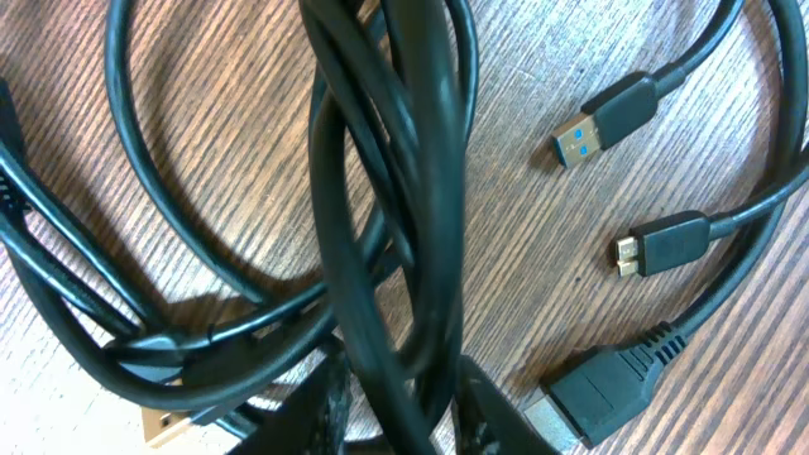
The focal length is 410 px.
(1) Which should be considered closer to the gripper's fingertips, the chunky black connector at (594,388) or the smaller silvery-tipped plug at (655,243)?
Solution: chunky black connector
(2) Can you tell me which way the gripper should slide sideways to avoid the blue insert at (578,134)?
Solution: left
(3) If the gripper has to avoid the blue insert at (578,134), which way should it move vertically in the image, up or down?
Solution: down
